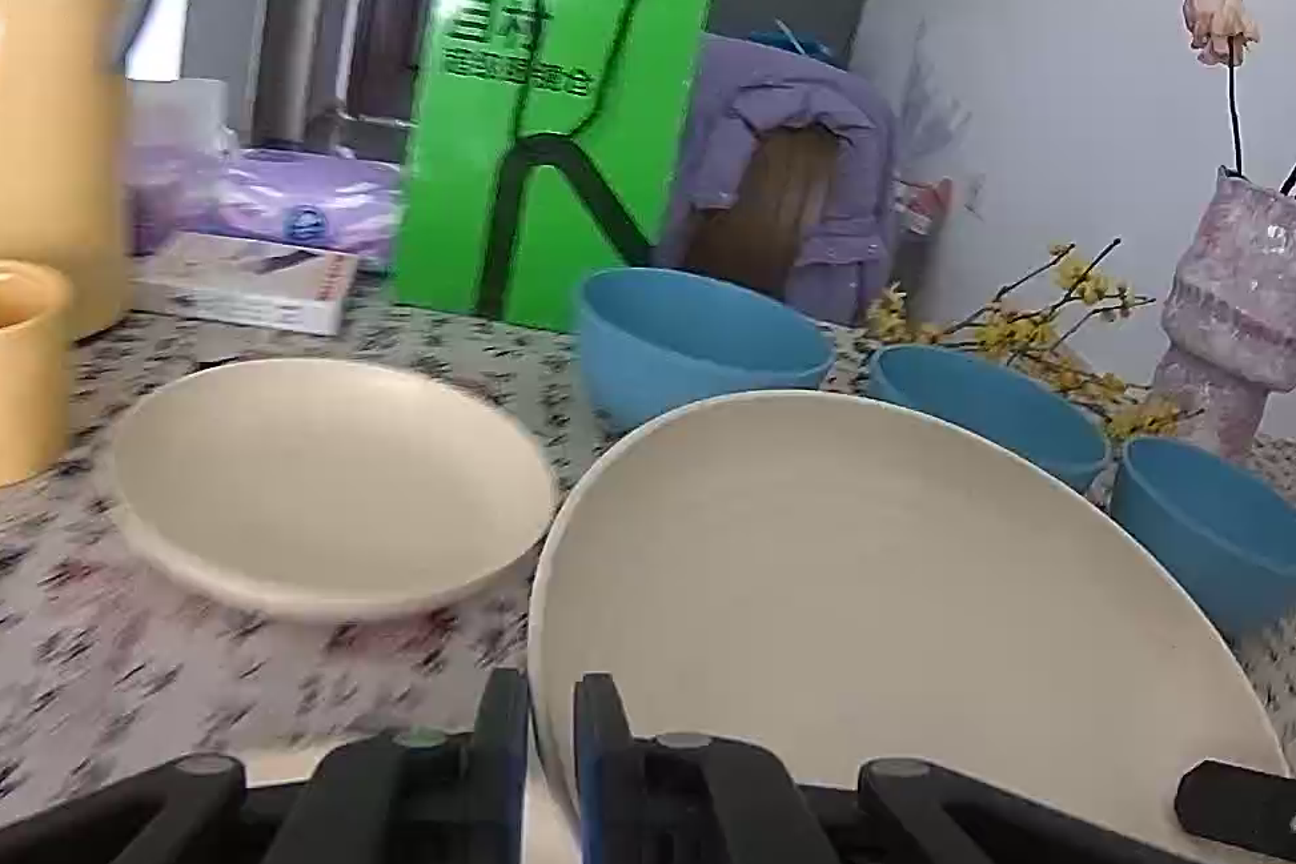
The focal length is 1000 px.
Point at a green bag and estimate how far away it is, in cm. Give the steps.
Position in the image: (562, 35)
Edge pixels: (416, 101), (676, 147)
Size in the image = √((676 - 416)² + (147 - 101)²) = 264 px
True size ≈ 17.6 cm
Depth = focal length · true size / size in the image = 1000 · 17.6 / 264 = 66.7 cm
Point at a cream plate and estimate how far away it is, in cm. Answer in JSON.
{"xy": [289, 485], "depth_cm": 46.3}
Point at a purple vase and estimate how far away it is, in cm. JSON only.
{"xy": [1259, 269], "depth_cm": 63.0}
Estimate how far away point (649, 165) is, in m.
0.646
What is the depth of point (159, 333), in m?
0.581
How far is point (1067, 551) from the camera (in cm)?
24.4
